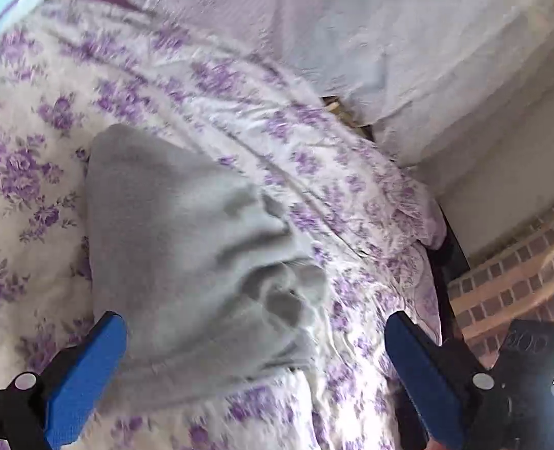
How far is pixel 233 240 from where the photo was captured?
9.09 inches

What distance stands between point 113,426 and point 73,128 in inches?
9.74

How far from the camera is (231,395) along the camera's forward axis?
0.227 meters

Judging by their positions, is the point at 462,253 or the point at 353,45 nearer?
the point at 353,45

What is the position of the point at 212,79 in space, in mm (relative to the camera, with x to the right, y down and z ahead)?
(-79, -185, 365)

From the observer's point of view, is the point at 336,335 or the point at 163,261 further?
the point at 336,335

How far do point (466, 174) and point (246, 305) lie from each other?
0.888 metres

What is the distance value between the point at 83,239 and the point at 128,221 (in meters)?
0.049

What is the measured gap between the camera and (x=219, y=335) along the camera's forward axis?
20.3 centimetres

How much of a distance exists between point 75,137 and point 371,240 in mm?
539

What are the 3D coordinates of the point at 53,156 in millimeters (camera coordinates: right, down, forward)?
(-184, -58, 208)

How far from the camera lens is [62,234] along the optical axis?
191 millimetres

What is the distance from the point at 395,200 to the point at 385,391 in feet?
1.400

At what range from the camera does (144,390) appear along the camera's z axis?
0.176 m

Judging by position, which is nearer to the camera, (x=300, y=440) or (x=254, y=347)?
(x=254, y=347)

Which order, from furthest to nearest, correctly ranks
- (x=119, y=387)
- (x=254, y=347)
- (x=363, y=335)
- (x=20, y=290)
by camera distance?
(x=363, y=335) > (x=254, y=347) > (x=119, y=387) > (x=20, y=290)

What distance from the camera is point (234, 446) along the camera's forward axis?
20.3 cm

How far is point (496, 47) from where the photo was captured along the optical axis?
1.536 ft

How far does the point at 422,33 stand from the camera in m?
0.420

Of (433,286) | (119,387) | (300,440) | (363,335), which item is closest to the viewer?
(119,387)

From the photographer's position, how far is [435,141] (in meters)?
0.677

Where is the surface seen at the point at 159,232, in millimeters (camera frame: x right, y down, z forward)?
(-76, 5, 194)

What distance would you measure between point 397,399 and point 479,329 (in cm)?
40.1
